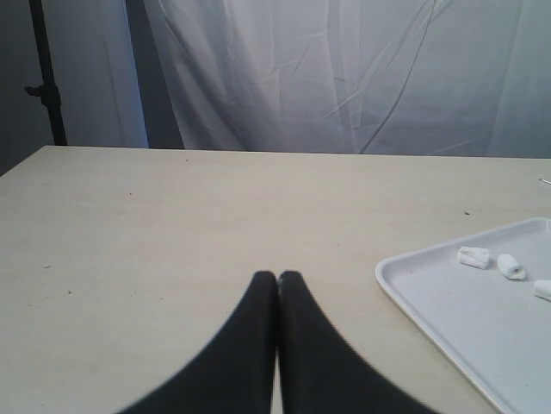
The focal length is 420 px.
State how much farther from the camera the dark stand at pixel (51, 95) is than pixel (159, 231). I need it in mm. Leave out the unit.
Answer: 230
Tell me how far into the scene pixel (397, 17) sits, measured from the camera. I need it in mm. Leave out the unit.
Answer: 699
Which is closer to the camera if you compare pixel (473, 45) and pixel (67, 121)?
Answer: pixel (473, 45)
What's the z-distance of pixel (354, 273) from the camera in mm? Leave out the unit.
Answer: 422
Give me the range from the camera to pixel (39, 264). I need it in mm. Leave out the unit.
Answer: 432
